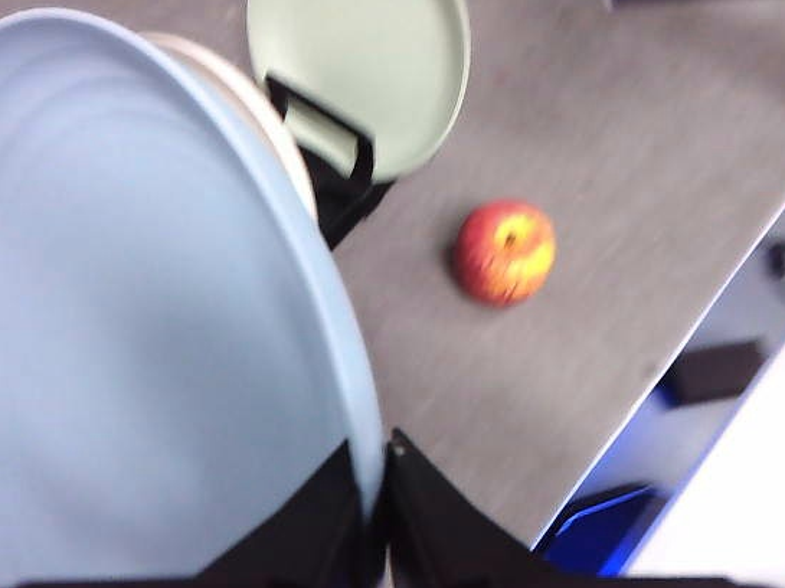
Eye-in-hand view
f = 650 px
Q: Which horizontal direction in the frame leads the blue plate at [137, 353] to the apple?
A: right
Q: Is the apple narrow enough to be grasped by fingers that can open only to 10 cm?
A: yes
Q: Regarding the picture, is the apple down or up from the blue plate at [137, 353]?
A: up
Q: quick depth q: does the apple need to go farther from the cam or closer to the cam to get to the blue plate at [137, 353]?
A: closer
